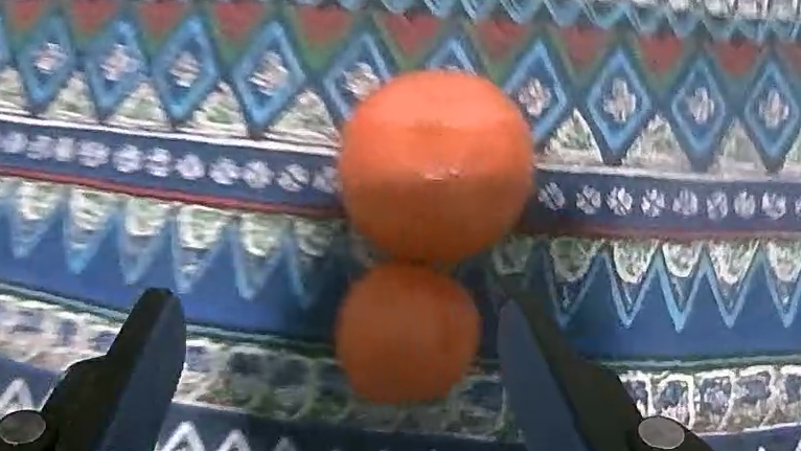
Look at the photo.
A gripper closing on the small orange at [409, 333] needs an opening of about 5 cm.
